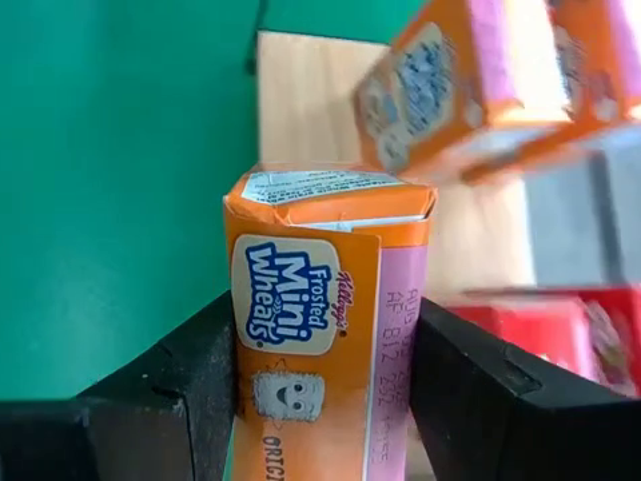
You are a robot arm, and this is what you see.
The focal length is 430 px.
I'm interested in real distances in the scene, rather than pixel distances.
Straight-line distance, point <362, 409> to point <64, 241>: 25.4 centimetres.
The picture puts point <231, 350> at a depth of 8.3 centimetres.
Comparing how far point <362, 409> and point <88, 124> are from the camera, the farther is point <88, 124>.
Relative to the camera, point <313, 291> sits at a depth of 8.0 centimetres.
